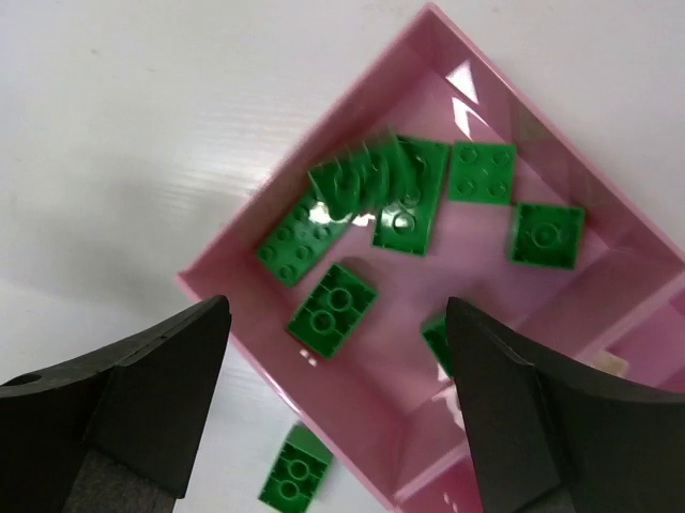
forward end effector travel left to the pink box at [471, 267]	0.069 metres
the pink box at [471, 267] lateral offset from jaws	0.074 metres to the right
